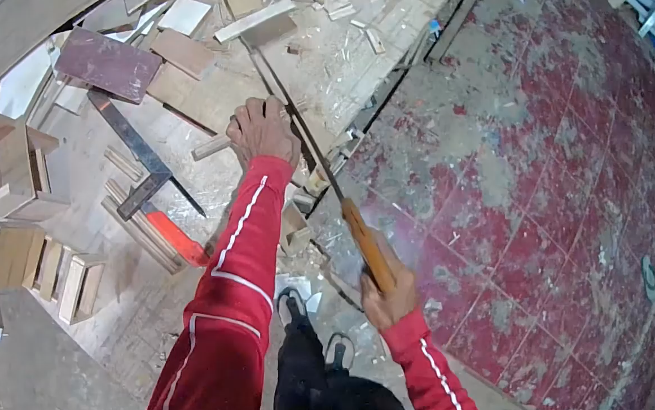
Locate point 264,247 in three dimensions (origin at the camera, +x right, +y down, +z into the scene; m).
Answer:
(-0.075, 0.050, 0.408)

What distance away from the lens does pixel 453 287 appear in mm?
1158

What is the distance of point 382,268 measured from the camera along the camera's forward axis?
42.7cm

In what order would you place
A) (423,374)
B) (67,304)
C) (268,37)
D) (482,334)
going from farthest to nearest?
(482,334)
(268,37)
(67,304)
(423,374)

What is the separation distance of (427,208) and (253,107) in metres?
0.836

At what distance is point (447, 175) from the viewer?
1.200 metres

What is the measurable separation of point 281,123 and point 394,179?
75.3 centimetres

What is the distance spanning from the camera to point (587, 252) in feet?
4.047

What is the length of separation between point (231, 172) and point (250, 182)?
0.106 meters

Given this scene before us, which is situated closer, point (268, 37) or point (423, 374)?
point (423, 374)

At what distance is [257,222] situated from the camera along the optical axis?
422mm

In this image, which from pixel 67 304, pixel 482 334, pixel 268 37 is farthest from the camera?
pixel 482 334

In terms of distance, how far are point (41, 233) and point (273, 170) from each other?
0.446 metres

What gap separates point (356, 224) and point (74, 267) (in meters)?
0.437

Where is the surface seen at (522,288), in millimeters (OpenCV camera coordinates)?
(777, 308, 1182)

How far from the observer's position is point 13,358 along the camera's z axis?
1042mm

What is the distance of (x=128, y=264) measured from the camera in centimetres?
51.8

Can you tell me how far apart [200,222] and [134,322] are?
0.216 meters

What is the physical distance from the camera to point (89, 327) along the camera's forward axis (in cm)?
49.6

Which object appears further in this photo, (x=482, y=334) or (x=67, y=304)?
(x=482, y=334)

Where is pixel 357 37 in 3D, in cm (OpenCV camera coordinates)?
(6.1, -30.6, 58.4)

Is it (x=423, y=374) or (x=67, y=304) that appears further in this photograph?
(x=67, y=304)

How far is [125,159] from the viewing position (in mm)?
524
